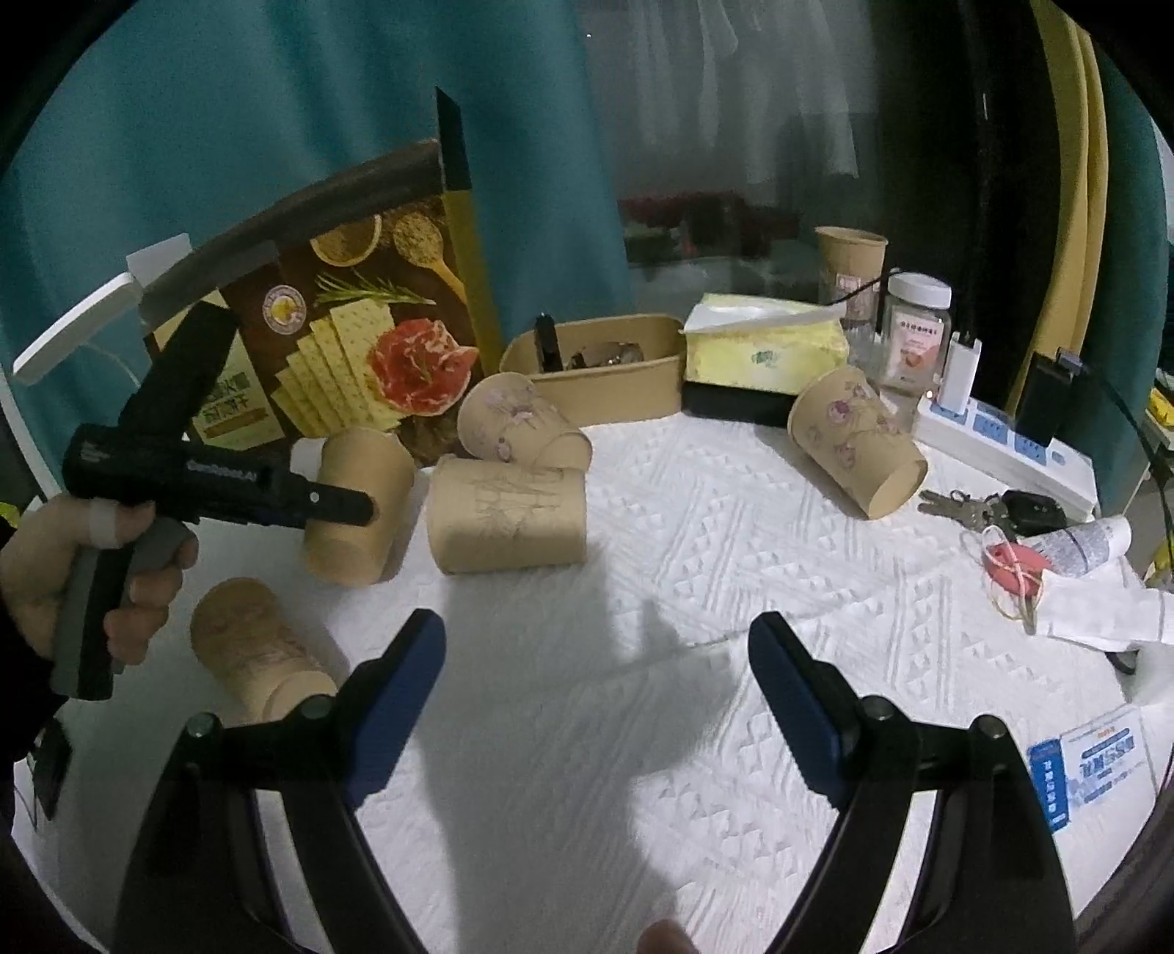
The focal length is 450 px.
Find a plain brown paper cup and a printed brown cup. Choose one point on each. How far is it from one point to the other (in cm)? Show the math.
Plain brown paper cup: at (491, 514), depth: about 23.2 cm
Printed brown cup: at (242, 641), depth: about 17.4 cm
Offset across the image: about 14.7 cm
Depth offset = 23.2 - 17.4 = 5.8 cm
Distance = sqrt(offset across the image^2 + depth offset^2) = sqrt(14.7^2 + 5.8^2) = 15.8 cm
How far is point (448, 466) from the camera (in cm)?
24.3
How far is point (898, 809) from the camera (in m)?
0.044
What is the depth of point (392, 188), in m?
0.230
